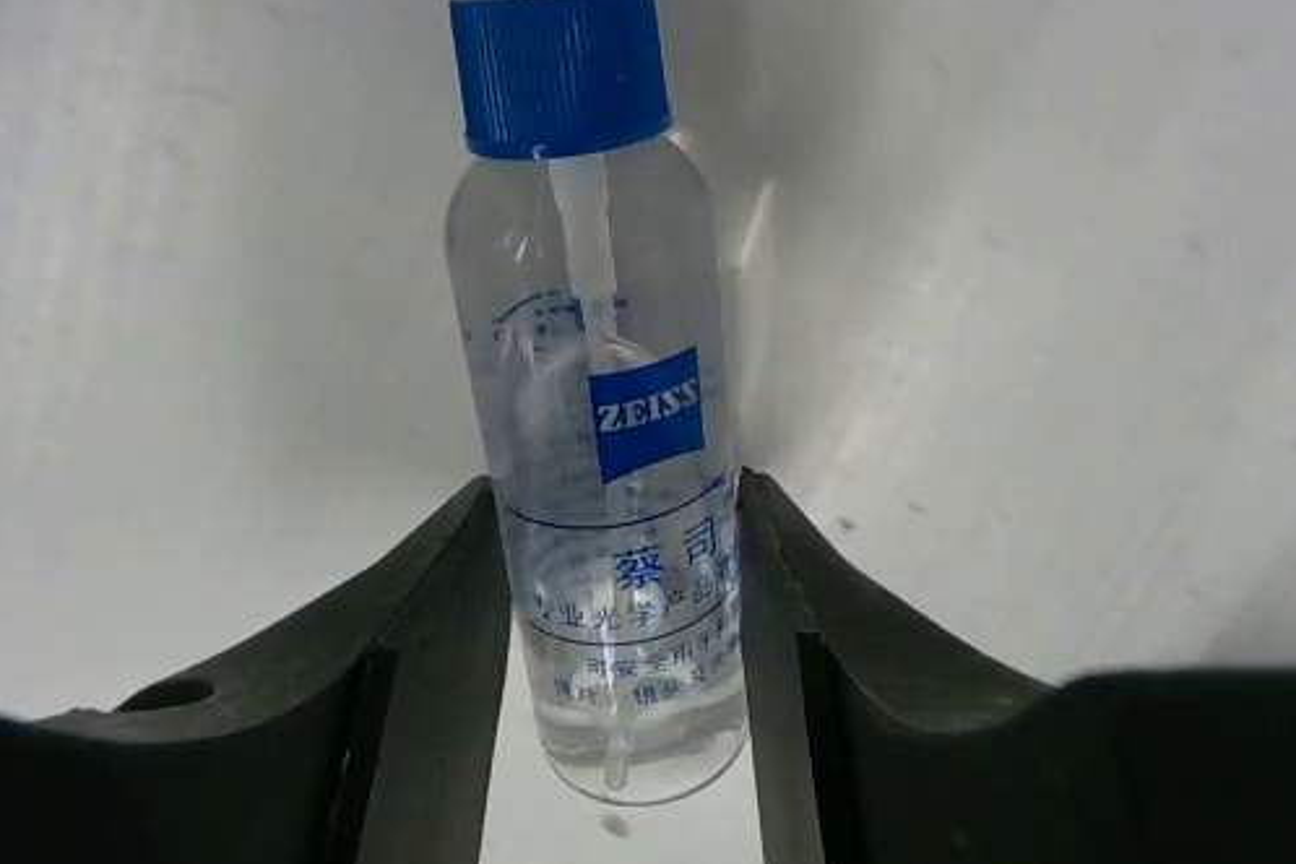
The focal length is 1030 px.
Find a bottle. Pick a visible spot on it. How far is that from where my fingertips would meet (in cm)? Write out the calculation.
Where the fingertips would meet: pixel (627, 502), depth ≈ 14.9 cm
Bottle: pixel (581, 230), depth ≈ 11.0 cm
Ahead = object depth - fingertip depth = 11.0 - 14.9 = -3.9 cm
Right of the fingertips ≈ -0.4 cm
Down from the fingertips ≈ -3.4 cm
Straight-line distance = sqrt(ahead^2 + right^2 + down^2) = sqrt((-3.9)^2 + (-0.4)^2 + (-3.4)^2) = 5.2 cm
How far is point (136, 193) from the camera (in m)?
0.14
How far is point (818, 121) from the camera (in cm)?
13.8
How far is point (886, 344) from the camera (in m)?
0.15
